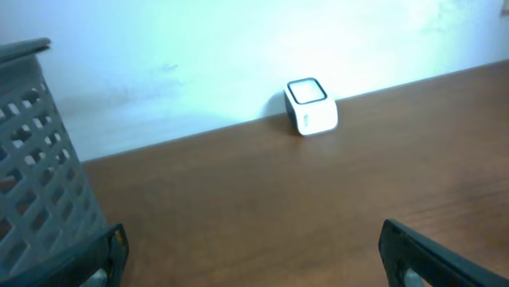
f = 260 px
how much left or right till im lined up with the grey basket near (50,210)
Use m. left: 0.196
What forward advance puts the fingertips level with the grey basket near (50,210) (m)? 0.121
